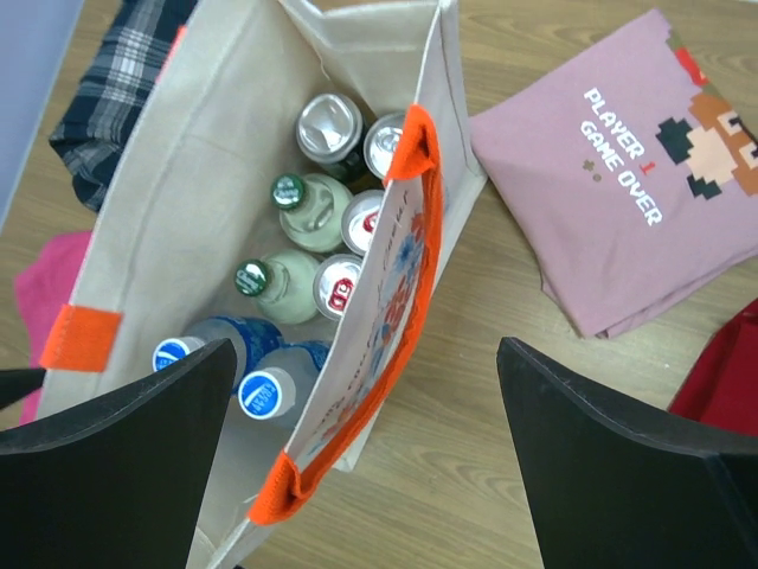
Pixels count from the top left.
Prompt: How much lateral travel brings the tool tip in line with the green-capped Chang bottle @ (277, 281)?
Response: Left 7.1 cm

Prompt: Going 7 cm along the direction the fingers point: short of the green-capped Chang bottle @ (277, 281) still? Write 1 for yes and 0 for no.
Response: 1

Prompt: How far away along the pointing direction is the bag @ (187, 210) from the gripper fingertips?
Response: Roughly 16.0 cm

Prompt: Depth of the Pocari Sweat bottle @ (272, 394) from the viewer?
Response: Roughly 28.3 cm

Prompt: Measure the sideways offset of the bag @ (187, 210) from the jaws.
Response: Left 12.3 cm

